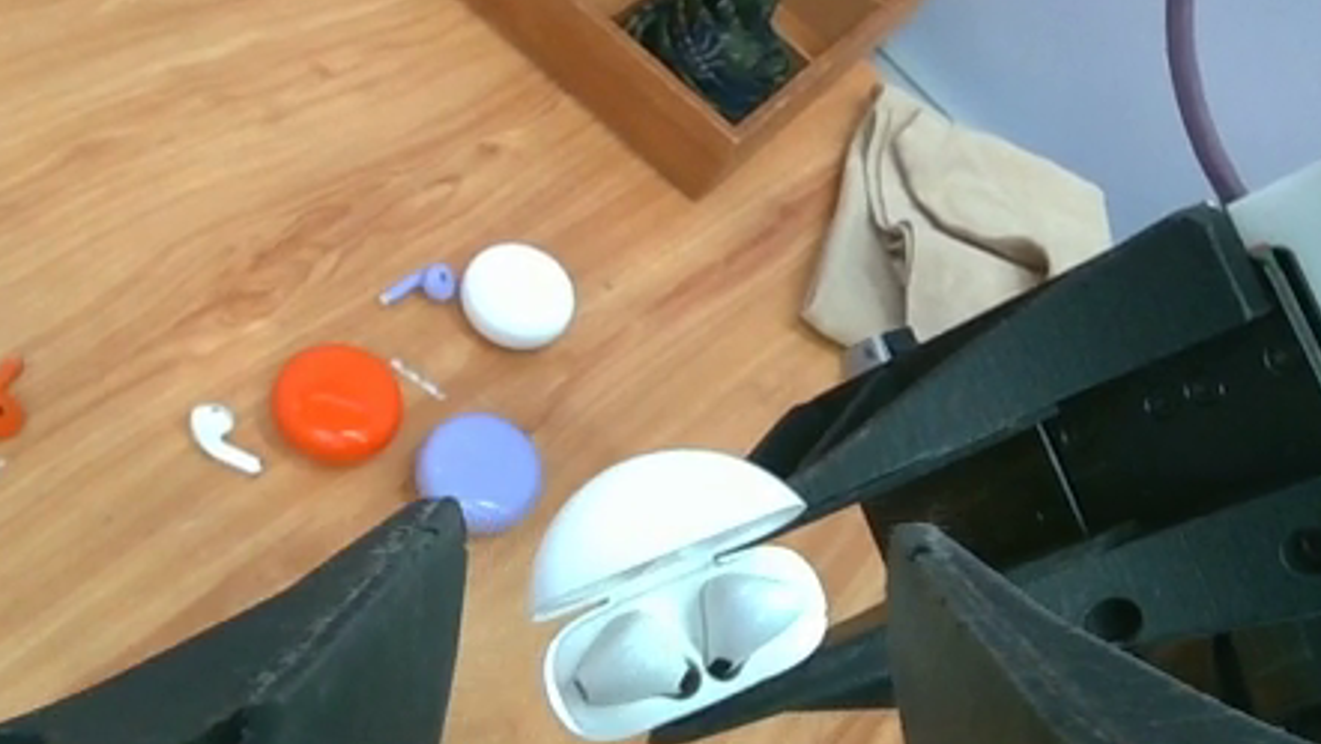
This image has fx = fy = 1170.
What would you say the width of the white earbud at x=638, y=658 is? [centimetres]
Roughly 1.8 centimetres.

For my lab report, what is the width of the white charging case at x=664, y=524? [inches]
Roughly 1.8 inches.

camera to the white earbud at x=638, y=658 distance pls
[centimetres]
Roughly 17.9 centimetres.

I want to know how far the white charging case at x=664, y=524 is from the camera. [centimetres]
Roughly 17.5 centimetres.

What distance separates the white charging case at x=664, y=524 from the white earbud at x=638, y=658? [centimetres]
Roughly 2.2 centimetres.

